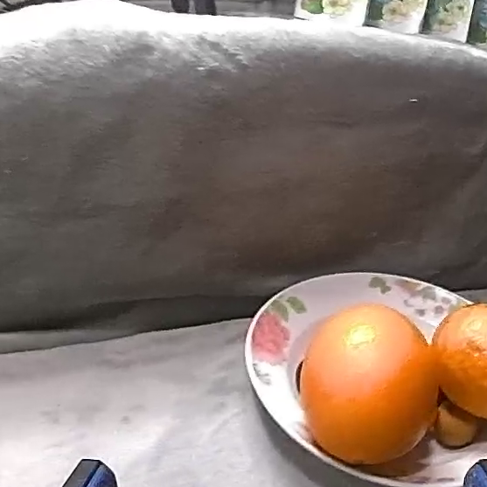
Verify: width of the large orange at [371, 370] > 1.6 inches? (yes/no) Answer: Yes.
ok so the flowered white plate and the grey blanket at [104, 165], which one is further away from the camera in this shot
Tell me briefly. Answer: The flowered white plate is more distant.
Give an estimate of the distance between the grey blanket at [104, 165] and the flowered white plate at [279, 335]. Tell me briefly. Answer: roughly 5.6 inches
